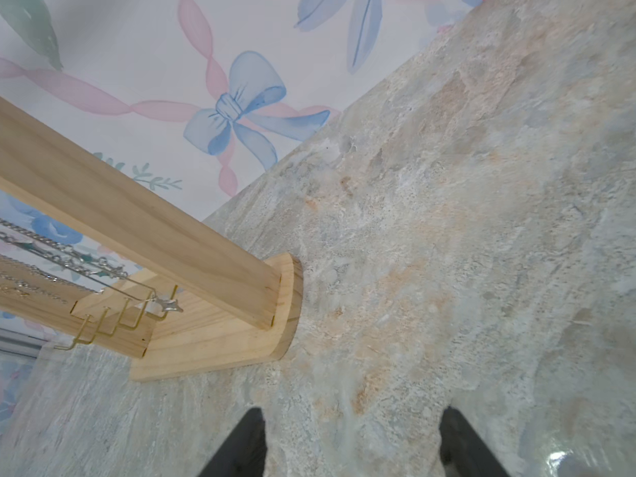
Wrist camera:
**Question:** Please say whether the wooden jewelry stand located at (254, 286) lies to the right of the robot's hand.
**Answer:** No

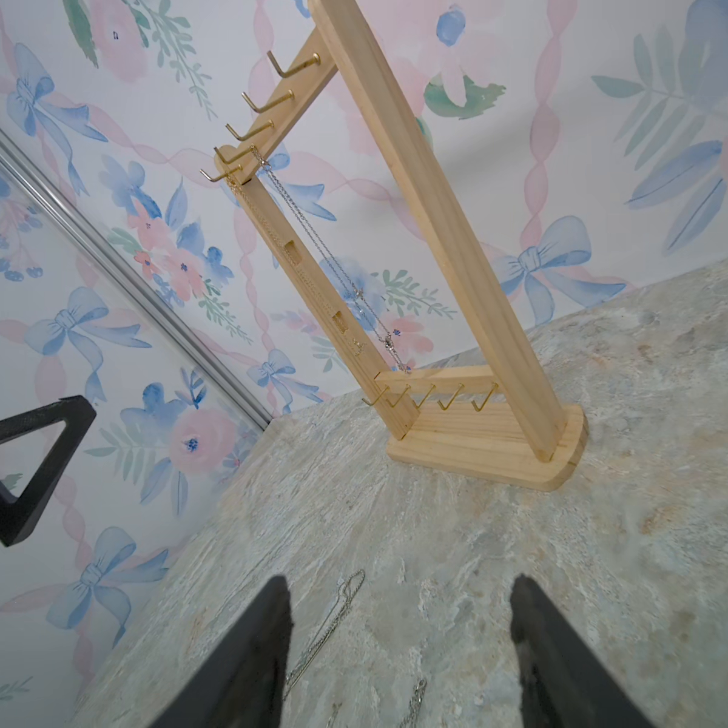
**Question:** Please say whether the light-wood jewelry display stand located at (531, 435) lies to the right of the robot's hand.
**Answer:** Yes

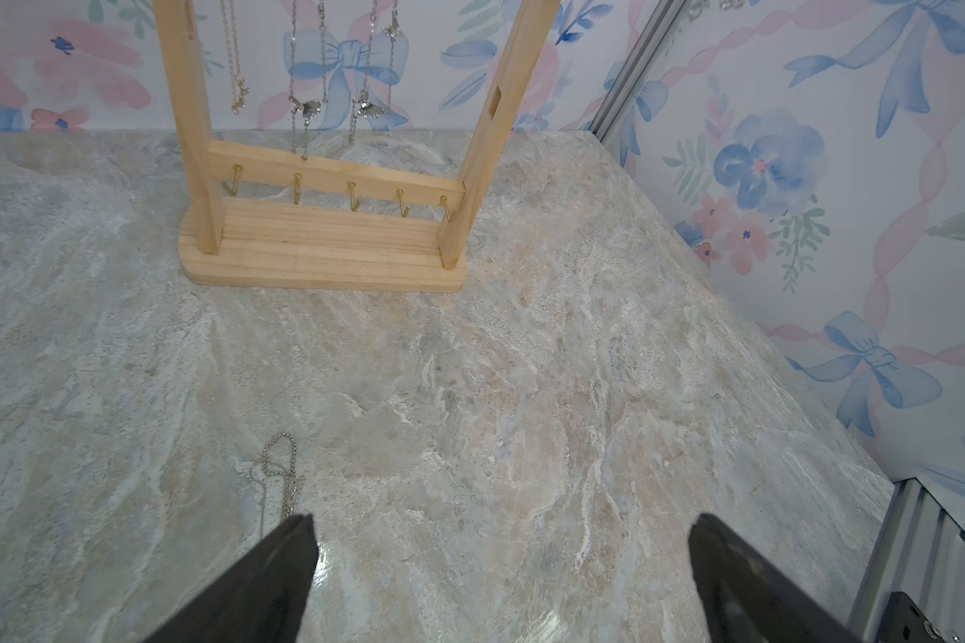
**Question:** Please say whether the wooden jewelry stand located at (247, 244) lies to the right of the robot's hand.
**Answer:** No

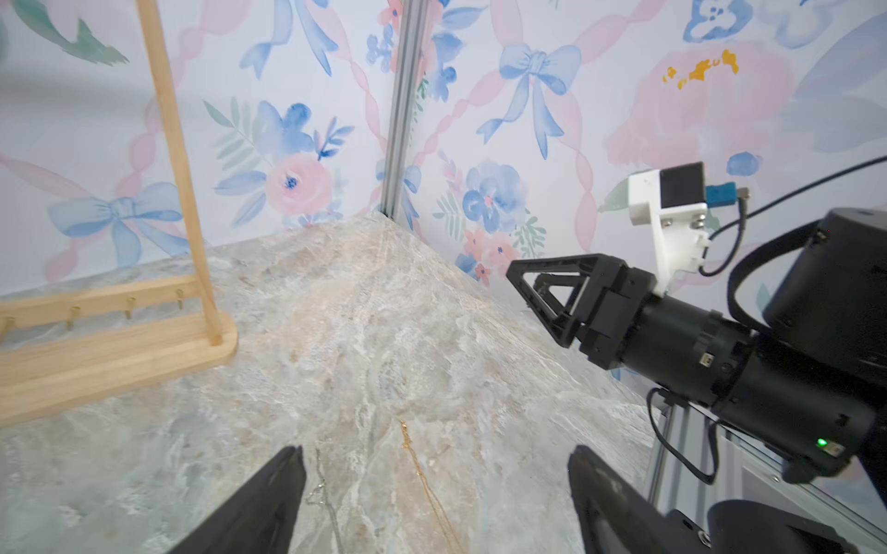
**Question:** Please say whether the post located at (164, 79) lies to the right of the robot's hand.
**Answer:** No

